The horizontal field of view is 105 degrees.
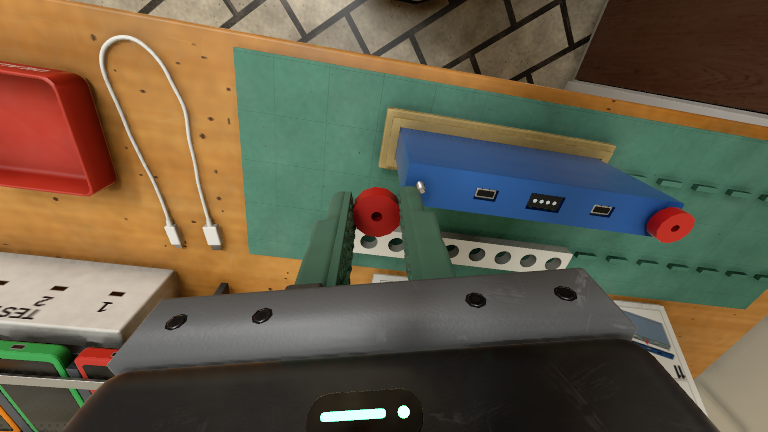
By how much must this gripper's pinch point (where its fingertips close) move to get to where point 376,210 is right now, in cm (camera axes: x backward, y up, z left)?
(1.1, -0.3, 0.0)

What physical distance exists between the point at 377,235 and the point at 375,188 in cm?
2.5

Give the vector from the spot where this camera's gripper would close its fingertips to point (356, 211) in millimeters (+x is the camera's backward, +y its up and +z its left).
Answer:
(11, -4, 10)

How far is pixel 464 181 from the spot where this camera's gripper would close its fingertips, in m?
0.08

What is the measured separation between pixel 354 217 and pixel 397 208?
0.074 feet

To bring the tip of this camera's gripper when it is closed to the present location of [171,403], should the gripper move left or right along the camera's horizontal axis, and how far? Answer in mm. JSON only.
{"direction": "left", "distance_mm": 34}

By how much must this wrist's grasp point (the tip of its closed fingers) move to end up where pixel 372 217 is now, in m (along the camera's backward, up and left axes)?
(0.007, -0.007, 0.002)

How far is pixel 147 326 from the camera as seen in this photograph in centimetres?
7.1

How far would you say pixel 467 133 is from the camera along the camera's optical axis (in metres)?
0.29

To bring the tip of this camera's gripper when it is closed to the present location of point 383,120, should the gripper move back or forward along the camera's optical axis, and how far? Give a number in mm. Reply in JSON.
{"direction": "forward", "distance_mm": 132}

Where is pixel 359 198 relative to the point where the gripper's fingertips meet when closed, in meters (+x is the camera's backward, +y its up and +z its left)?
(0.011, 0.003, 0.009)

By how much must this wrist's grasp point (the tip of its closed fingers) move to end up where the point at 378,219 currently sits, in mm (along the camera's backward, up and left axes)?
(6, -8, -1)

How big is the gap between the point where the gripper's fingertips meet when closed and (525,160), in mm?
157

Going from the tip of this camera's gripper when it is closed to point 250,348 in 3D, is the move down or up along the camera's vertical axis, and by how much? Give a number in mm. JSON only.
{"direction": "down", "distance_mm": 34}

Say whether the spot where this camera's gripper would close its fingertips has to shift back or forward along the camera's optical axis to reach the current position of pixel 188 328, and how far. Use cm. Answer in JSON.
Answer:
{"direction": "back", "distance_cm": 9.4}

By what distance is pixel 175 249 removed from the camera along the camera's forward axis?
1.216ft

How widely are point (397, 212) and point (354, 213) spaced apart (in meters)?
0.02

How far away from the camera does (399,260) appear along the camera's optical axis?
0.38 m

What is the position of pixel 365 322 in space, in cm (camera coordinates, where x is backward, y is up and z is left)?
(-6.7, -2.4, 0.4)

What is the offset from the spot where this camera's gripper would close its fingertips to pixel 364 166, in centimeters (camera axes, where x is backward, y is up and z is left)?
(-15.5, 4.7, 1.7)
